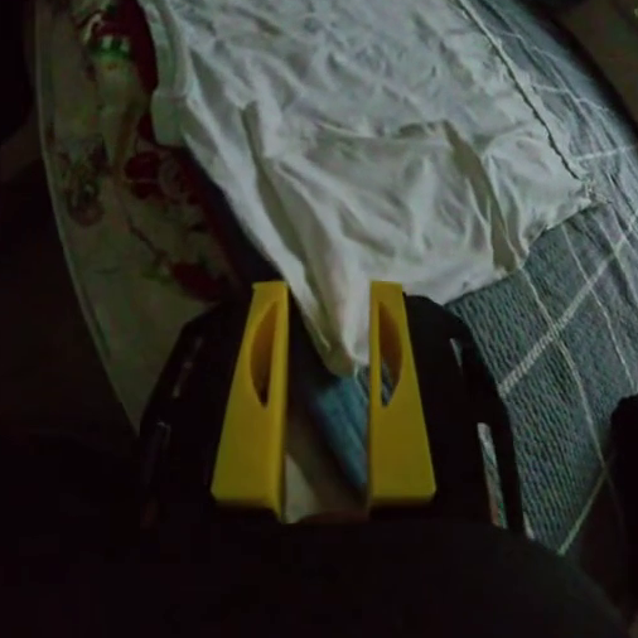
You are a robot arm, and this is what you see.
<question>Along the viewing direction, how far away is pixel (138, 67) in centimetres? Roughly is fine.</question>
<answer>21 cm</answer>
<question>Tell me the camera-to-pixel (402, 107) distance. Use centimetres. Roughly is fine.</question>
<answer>31 cm</answer>
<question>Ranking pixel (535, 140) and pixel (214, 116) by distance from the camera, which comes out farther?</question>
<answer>Pixel (535, 140)</answer>
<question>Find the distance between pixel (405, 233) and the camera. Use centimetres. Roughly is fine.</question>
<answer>26 cm</answer>
